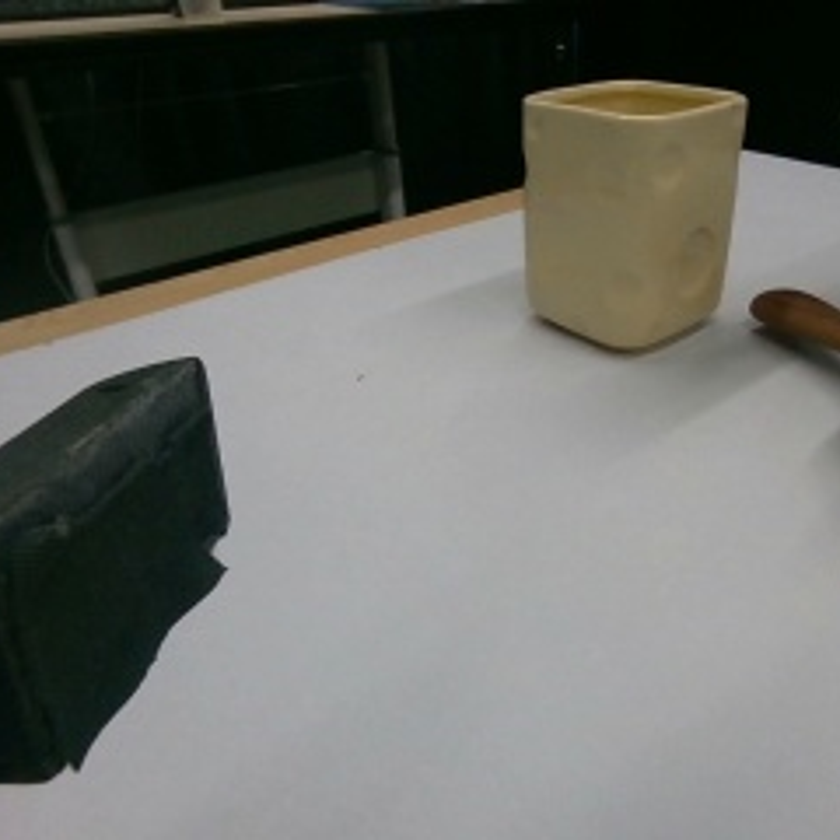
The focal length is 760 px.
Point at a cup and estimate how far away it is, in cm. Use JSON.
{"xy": [635, 211], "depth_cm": 32.0}
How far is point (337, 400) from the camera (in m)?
0.331
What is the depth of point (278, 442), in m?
0.302
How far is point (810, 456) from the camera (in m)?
0.290
